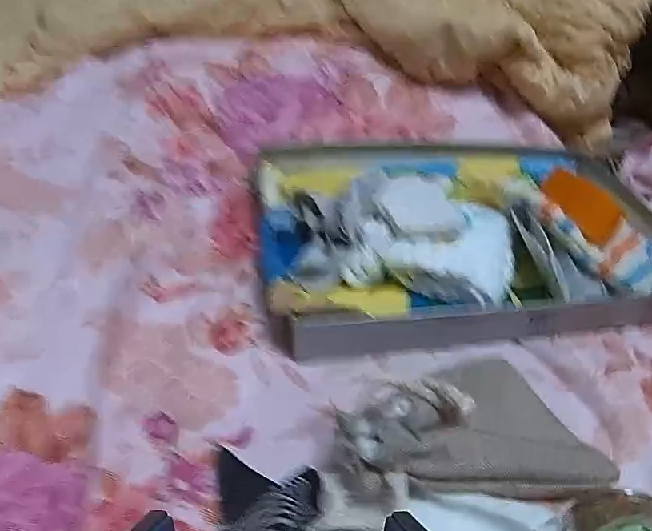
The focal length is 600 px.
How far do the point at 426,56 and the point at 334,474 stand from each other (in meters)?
0.508

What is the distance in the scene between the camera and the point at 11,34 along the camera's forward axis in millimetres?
635

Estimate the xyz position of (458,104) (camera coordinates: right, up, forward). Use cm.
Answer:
(15.3, 19.0, 67.0)

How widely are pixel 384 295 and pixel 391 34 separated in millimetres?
364

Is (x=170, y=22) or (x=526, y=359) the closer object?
(x=526, y=359)

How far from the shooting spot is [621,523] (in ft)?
0.713

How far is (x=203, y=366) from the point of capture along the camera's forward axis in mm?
352

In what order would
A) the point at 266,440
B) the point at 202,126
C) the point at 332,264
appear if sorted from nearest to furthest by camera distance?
1. the point at 266,440
2. the point at 332,264
3. the point at 202,126

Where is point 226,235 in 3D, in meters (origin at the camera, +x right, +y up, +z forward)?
(-0.080, 0.025, 0.486)

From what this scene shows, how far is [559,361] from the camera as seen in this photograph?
383 millimetres

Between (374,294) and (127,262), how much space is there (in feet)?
0.580

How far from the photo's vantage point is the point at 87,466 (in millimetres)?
245

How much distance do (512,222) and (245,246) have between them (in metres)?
0.221

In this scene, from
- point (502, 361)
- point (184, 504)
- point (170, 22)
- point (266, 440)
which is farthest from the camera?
point (170, 22)

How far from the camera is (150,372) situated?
33.1 centimetres

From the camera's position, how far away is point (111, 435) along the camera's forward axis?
0.921 feet

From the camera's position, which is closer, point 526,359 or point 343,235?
point 526,359

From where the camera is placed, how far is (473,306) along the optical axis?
0.424m

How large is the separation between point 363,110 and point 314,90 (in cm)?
5.9

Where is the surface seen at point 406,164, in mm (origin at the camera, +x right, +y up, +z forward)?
(80, 102, 594)

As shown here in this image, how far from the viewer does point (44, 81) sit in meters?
0.598

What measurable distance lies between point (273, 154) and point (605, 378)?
35.5 centimetres

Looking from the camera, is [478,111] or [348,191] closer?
[348,191]
